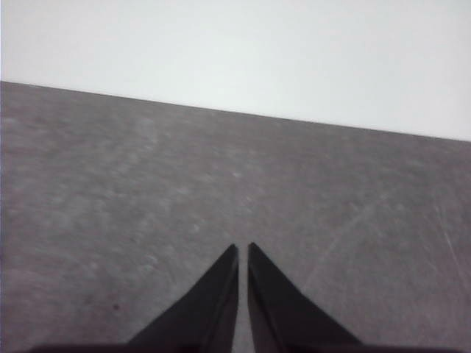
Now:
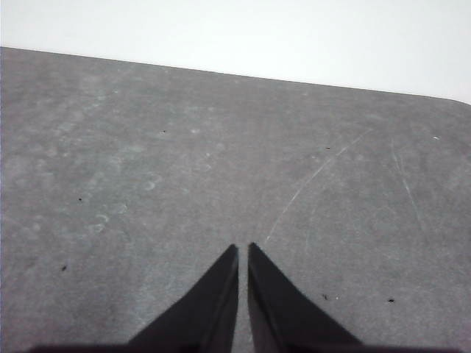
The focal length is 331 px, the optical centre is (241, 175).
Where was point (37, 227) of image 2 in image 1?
[95, 266]
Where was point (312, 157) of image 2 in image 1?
[351, 204]
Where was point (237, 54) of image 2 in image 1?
[278, 99]
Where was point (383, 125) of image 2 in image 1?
[425, 172]
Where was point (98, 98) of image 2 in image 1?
[151, 140]
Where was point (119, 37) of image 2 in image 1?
[172, 83]
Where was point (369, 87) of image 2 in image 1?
[411, 131]
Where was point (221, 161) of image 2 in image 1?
[261, 206]
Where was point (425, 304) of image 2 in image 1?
out of view
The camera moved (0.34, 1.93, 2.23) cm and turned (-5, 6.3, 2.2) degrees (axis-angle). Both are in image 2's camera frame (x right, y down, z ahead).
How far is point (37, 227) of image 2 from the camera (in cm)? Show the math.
Same point in image 1: (95, 266)
Lens distortion: small
With the camera's turn undone = (95, 266) rotated by (5, -6.3, -2.2) degrees = (56, 246)
Parallax in x = 56 - 37 = 19 px
Pixels from centre = 56 - 241 = -185 px
Depth = (focal length * move right - pixels from centre * move ahead) / parallax = (331 * 0.34 - (-185) * 2.23) / 19 = (112.54 - (-412.55)) / 19 = 525.09 / 19 = 27.6 cm
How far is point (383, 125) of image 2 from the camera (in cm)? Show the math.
Same point in image 1: (425, 172)
Lens distortion: small
With the camera's turn undone = (425, 172) rotated by (5, -6.3, -2.2) degrees = (380, 138)
Parallax in y = 138 - 125 = 13 px
Pixels from centre = 138 - 175 = -37 px
Depth = (focal length * move down - pixels from centre * move ahead) / parallax = (331 * 1.93 - (-37) * 2.23) / 13 = (638.83 - (-82.51)) / 13 = 721.34 / 13 = 55.5 cm
